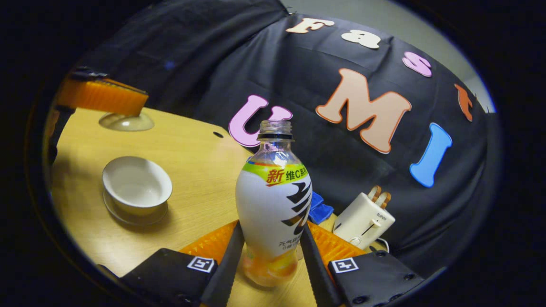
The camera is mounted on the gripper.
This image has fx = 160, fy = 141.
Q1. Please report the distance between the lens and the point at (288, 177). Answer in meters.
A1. 0.104 m.

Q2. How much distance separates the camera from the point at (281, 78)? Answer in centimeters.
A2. 84.9 cm.

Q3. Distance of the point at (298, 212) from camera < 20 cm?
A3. Yes.

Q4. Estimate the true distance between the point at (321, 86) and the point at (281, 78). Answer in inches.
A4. 10.7 in.

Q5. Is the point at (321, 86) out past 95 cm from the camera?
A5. No.

